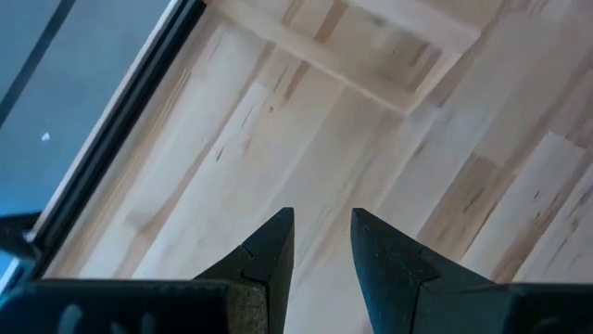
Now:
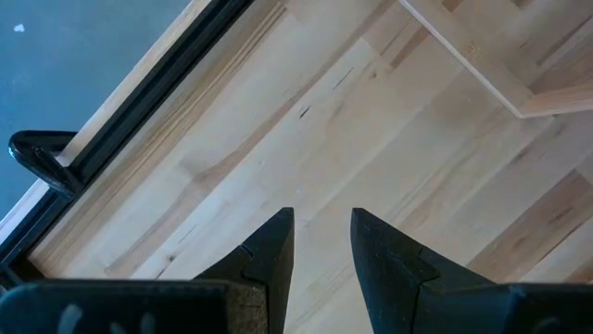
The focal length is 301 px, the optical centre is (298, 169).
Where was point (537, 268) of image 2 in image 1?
[468, 256]
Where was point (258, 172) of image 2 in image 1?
[190, 213]
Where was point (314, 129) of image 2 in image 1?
[231, 166]
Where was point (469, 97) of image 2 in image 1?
[358, 109]
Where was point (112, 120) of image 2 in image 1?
[65, 192]
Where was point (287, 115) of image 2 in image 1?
[206, 159]
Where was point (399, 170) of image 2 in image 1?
[311, 186]
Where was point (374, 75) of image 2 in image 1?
[271, 109]
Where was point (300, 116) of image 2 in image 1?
[218, 156]
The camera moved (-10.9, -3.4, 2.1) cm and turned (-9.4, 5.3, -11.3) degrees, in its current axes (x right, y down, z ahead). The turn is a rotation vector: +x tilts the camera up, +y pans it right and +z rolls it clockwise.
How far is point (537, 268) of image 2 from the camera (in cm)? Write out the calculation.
Match in image 1: (468, 256)
Lens distortion: small
With the camera's turn undone = (468, 256) rotated by (9.4, -5.3, 11.3) degrees = (414, 228)
Parallax in x = 414 − 537 = -123 px
Pixels from centre = 414 − 298 = 116 px
Depth = (focal length × move right − pixels from centre × move ahead) ÷ parallax = (301 × (-10.9) − 116 × 2.1) ÷ (-123) = (-3280.9 − 243.6) ÷ (-123) = -3524.5 ÷ (-123) = 28.7 cm
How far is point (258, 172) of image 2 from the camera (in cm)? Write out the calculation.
Match in image 1: (190, 213)
Lens distortion: small
With the camera's turn undone = (190, 213) rotated by (9.4, -5.3, 11.3) degrees = (156, 139)
Parallax in x = 156 − 258 = -102 px
Pixels from centre = 156 − 298 = -142 px
Depth = (focal length × move right − pixels from centre × move ahead) ÷ parallax = (301 × (-10.9) − (-142) × 2.1) ÷ (-102) = (-3280.9 − (-298.2)) ÷ (-102) = -2982.7 ÷ (-102) = 29.2 cm
